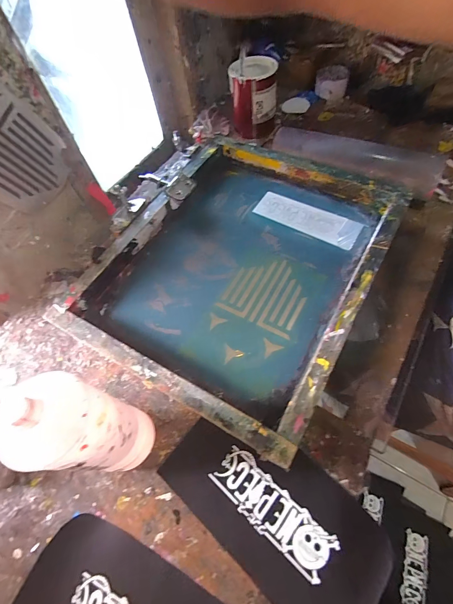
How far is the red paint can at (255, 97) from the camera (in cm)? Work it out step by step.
Opposite edges: (251, 55), (251, 139)
Actual size ~ 20.6 cm
Size in pixels = 139 - 55 = 84 px
Focal length ~ 290 px
Depth = focal length * actual size / size in pixels = 290 * 20.6 / 84 = 71.1 cm
